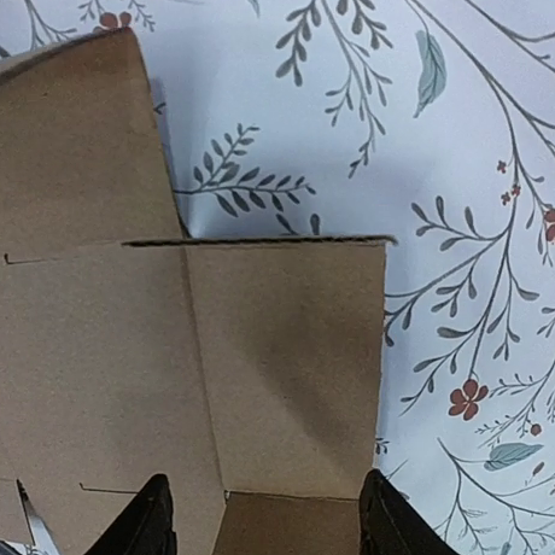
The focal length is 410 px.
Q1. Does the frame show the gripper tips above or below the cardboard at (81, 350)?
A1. below

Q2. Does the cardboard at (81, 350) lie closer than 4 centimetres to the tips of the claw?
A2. no

